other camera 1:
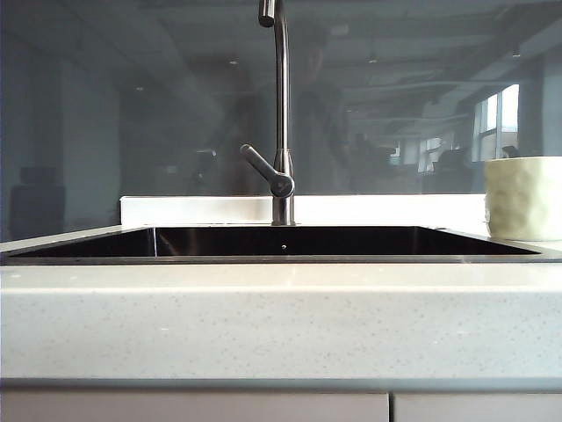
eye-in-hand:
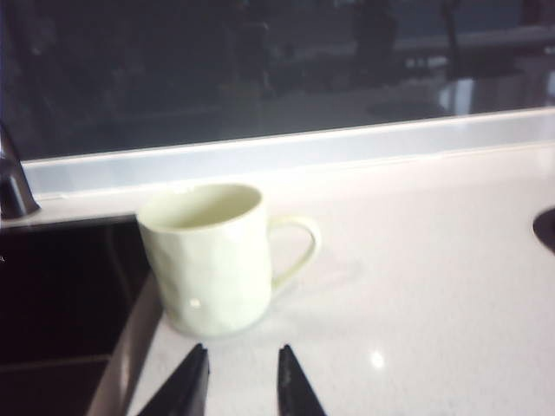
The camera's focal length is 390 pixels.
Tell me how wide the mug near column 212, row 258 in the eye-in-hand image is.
Approx. 11.9 centimeters
